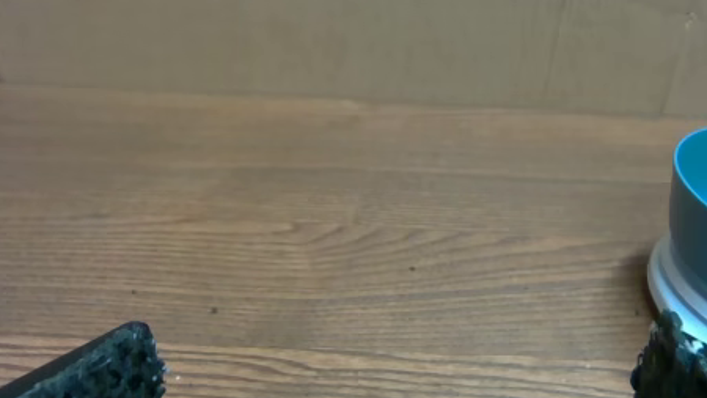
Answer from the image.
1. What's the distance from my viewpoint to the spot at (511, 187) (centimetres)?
approximately 44.9 cm
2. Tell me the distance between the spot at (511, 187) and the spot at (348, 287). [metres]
approximately 0.189 m
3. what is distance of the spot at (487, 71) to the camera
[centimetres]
approximately 58.4 cm
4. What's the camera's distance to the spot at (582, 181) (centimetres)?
approximately 45.7 cm
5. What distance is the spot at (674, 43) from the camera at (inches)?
approximately 21.1 in
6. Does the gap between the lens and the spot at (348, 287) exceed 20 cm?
yep
